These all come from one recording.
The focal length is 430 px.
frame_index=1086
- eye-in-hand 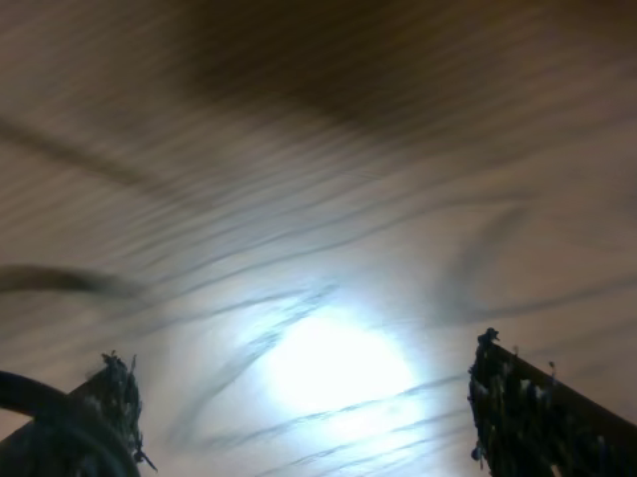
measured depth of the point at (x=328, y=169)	17.3 centimetres
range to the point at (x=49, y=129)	16.1 centimetres
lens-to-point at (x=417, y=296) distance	18.9 centimetres
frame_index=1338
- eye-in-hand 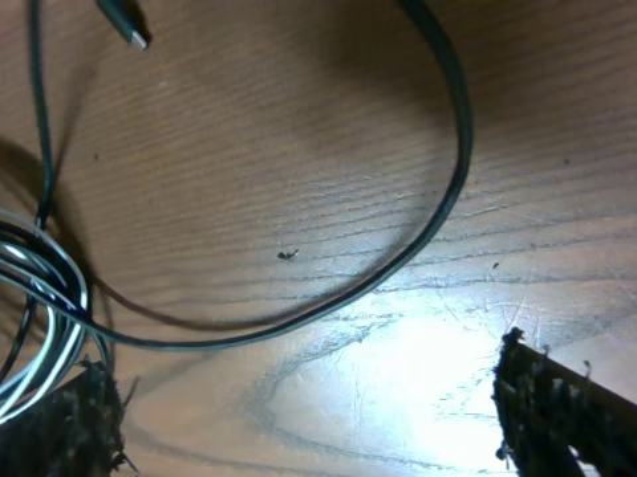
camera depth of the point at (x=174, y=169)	19.9 centimetres
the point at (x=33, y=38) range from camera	20.1 centimetres
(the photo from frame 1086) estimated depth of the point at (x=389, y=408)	20.3 centimetres
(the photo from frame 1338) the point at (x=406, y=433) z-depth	20.3 centimetres
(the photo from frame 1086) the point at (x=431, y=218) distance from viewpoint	18.1 centimetres
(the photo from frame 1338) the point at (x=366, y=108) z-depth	17.2 centimetres
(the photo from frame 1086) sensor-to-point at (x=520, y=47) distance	16.6 centimetres
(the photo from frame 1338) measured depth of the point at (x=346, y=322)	19.7 centimetres
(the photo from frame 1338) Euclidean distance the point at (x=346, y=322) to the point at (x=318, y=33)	12.3 centimetres
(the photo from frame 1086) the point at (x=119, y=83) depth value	15.9 centimetres
